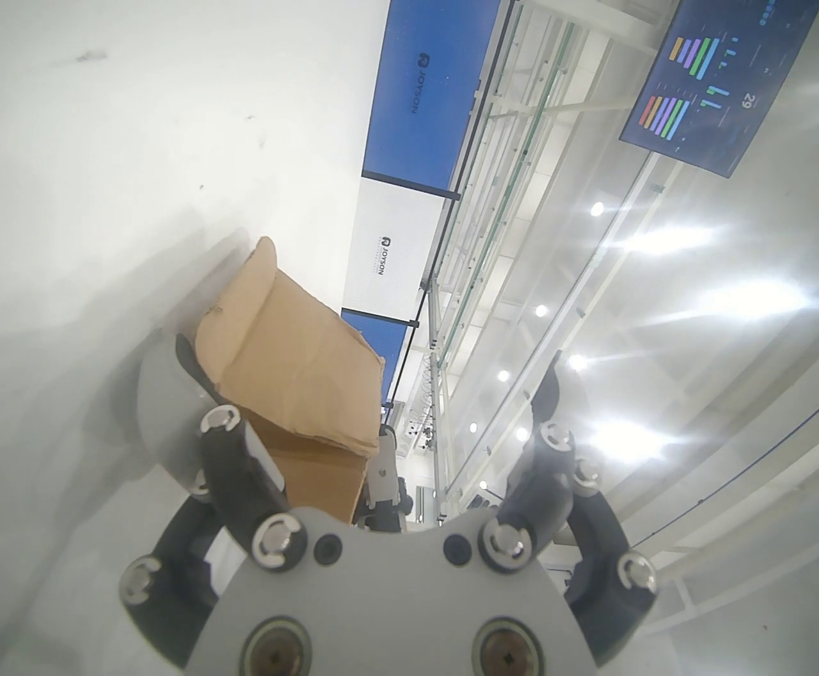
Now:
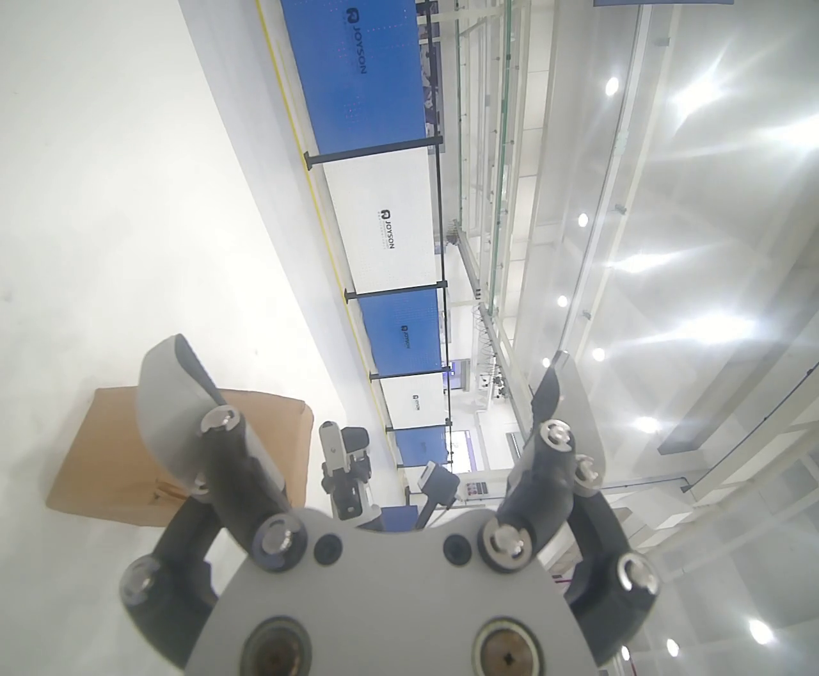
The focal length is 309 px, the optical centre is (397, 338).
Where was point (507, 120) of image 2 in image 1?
[506, 203]
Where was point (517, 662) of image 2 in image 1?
on the gripper
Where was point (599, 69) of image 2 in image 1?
[591, 191]
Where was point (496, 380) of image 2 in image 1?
[426, 431]
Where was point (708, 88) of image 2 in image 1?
[676, 238]
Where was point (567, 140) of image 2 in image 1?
[549, 240]
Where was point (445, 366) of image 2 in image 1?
[389, 401]
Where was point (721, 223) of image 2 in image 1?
[653, 351]
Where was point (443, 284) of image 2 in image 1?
[414, 324]
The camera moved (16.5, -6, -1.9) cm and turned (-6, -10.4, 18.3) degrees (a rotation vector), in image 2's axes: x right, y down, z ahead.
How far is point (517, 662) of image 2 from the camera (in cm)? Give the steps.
Match in image 1: it moves with the camera, so can't triangulate
Estimated depth ≈ 4.5 cm
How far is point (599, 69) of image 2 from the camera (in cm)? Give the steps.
Match in image 1: (591, 191)
Lens distortion: too large to triangulate
Estimated depth ≈ 368.6 cm
